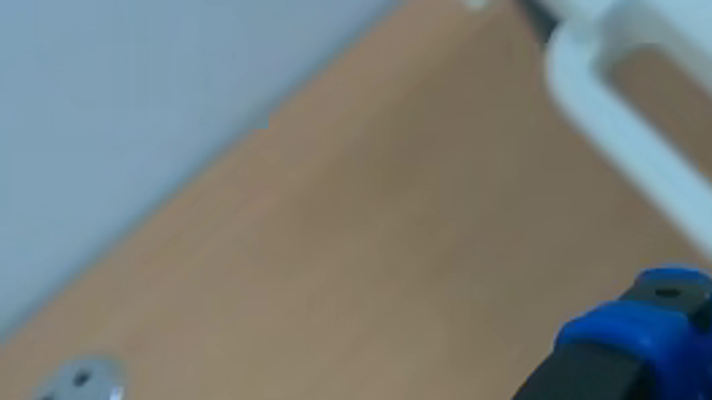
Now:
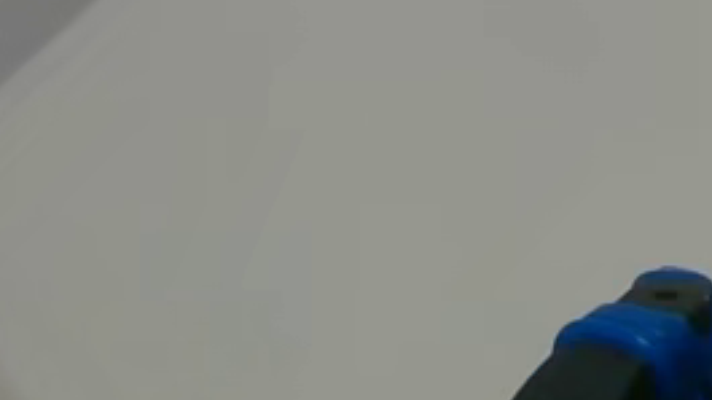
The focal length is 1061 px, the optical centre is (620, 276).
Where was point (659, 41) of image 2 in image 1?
out of view
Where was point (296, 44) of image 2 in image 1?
out of view
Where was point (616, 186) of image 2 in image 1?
out of view
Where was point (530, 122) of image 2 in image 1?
out of view
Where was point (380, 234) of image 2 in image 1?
out of view
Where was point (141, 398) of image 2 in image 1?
out of view
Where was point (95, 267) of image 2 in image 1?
out of view
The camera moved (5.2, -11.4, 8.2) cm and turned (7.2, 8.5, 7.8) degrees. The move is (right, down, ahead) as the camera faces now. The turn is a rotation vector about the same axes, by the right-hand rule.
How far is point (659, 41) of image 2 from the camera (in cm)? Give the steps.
Match in image 1: out of view, so can't triangulate
Depth ≈ 35.1 cm
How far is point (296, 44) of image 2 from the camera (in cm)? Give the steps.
Match in image 1: out of view, so can't triangulate
Depth ≈ 39.6 cm
